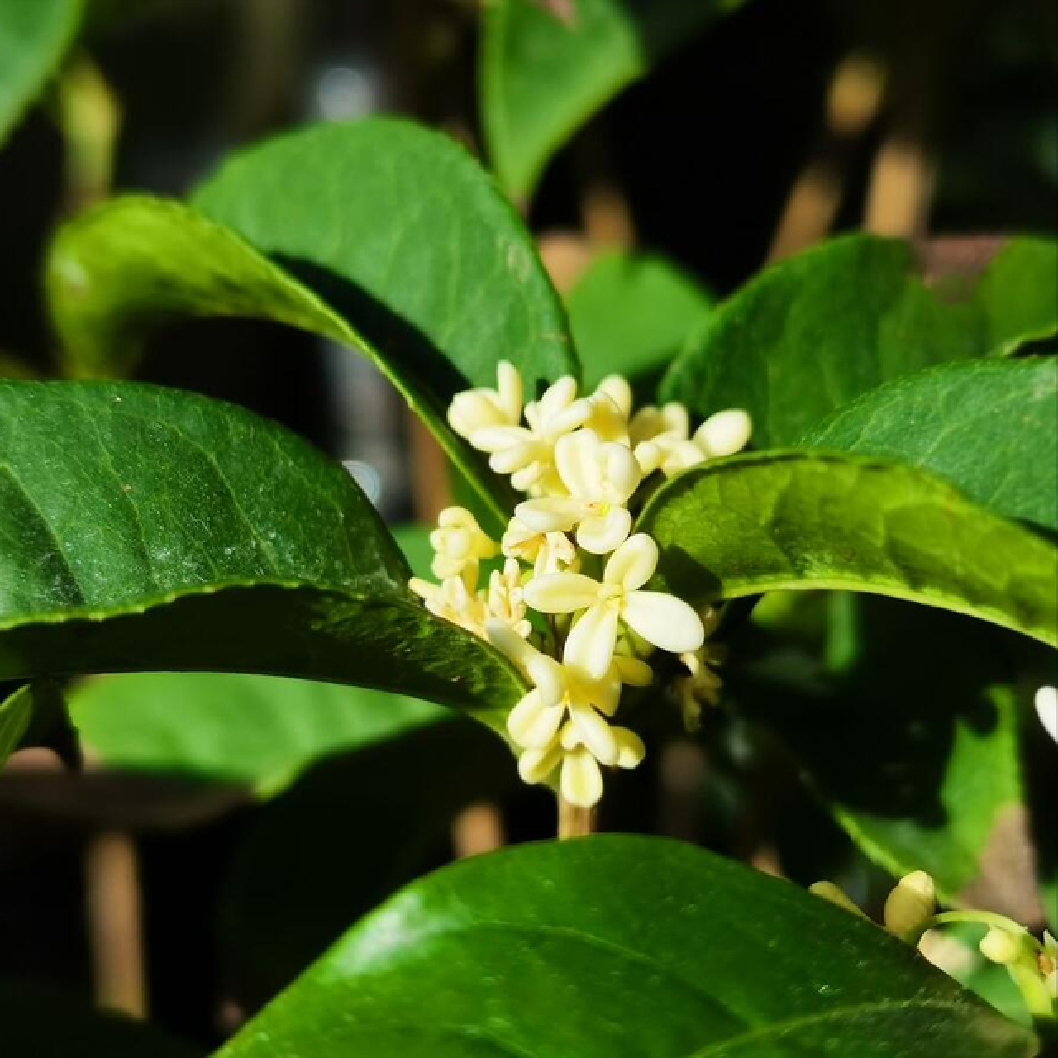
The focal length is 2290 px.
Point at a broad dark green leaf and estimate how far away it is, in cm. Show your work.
Pixel: (624, 967)
Opposite edges: (266, 1007), (1034, 1040)
Apparent span = sqrt((1034 - 266)**2 + (1040 - 1007)**2) = 769 px
True span ~ 4.0 cm
Distance from the camera = focal length * true span / apparent span = 2290 * 4.0 / 769 = 11.9 cm
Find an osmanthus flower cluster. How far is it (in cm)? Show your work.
Pixel: (576, 567)
Opposite edges: (569, 379), (582, 805)
Apparent span = sqrt((582 - 569)**2 + (805 - 379)**2) = 426 px
True span ~ 2.4 cm
Distance from the camera = focal length * true span / apparent span = 2290 * 2.4 / 426 = 12.9 cm
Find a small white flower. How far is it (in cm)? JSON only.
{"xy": [615, 607], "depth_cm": 12.6}
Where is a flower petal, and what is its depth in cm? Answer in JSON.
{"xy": [663, 620], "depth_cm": 12.4}
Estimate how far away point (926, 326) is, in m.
0.16
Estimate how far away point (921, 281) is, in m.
0.16
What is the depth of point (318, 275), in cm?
16.0
